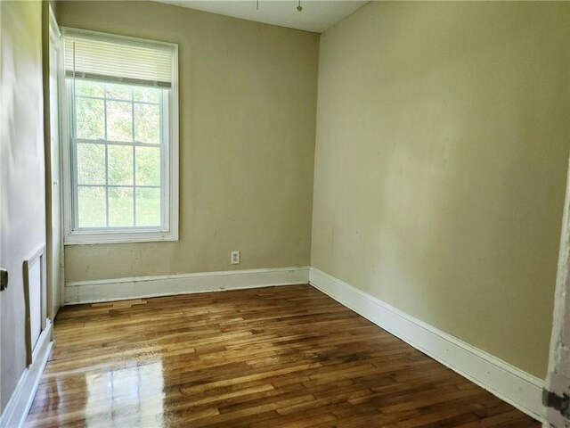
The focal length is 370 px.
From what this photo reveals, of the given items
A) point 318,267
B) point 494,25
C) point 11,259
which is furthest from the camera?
point 318,267

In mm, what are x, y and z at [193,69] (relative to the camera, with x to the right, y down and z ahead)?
(-840, -1323, 3387)

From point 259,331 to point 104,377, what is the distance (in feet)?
3.52

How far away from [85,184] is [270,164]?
5.56 ft

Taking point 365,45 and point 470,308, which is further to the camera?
point 365,45

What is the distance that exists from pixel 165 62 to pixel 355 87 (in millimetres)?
1715

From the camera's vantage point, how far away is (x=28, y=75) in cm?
187

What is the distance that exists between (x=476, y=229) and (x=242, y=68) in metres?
2.56

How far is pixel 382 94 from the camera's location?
9.58 feet

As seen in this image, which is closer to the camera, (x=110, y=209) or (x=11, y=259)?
(x=11, y=259)

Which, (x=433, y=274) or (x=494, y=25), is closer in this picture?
(x=494, y=25)

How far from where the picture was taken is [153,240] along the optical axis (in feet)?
11.1

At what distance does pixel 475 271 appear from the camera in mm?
2162

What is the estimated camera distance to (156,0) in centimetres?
317

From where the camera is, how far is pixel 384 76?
289 cm

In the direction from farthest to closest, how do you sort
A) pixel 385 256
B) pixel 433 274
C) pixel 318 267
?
pixel 318 267
pixel 385 256
pixel 433 274

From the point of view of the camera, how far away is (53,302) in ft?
8.96

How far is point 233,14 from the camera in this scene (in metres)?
3.41

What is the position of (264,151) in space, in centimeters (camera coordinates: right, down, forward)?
(-20, -64, 373)

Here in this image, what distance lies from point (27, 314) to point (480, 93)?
2701mm

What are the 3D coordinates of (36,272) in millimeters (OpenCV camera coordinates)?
(-1361, 319, 2014)

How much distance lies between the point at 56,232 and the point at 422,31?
3.11 metres

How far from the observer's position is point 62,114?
9.80ft
